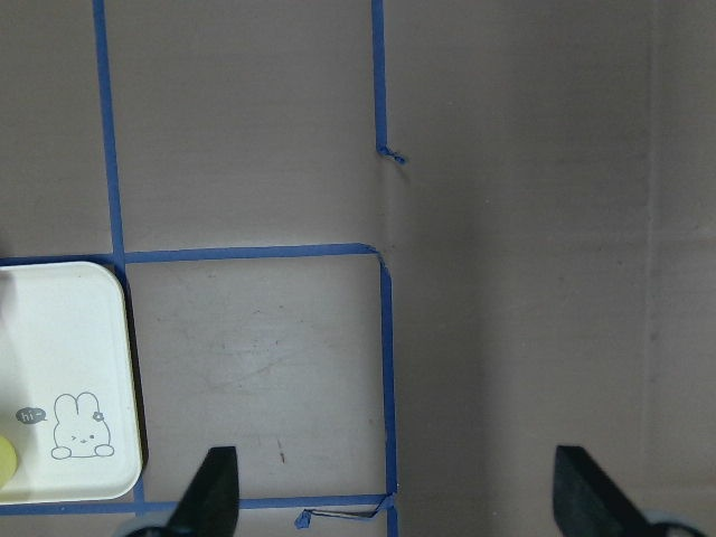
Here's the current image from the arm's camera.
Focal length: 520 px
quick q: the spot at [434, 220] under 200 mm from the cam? nope
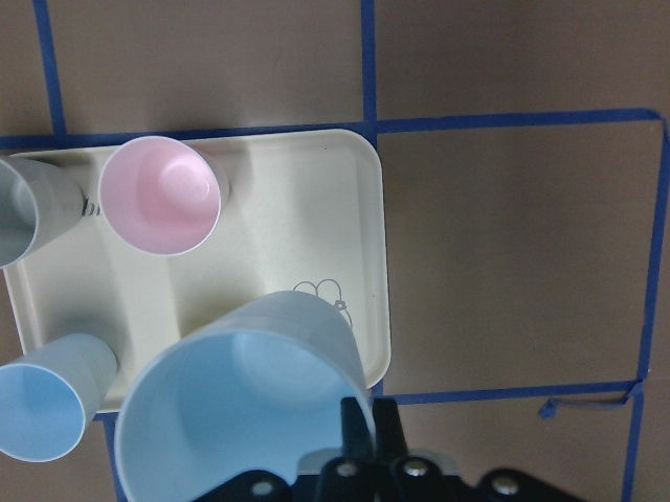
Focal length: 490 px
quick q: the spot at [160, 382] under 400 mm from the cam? yep
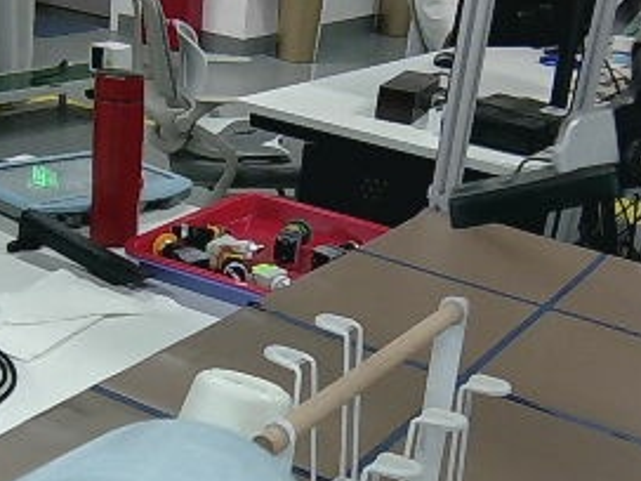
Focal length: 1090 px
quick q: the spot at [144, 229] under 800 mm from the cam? nope
